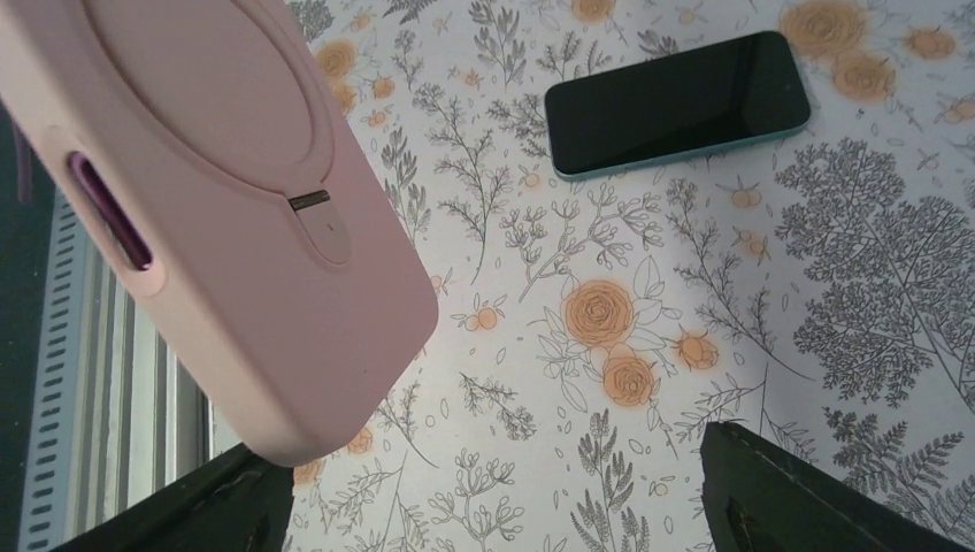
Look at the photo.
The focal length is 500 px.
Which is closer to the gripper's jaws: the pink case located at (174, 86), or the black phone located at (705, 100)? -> pink case
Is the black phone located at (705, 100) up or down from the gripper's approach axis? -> up
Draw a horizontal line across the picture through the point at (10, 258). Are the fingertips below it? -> yes
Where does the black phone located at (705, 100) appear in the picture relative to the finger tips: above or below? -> above
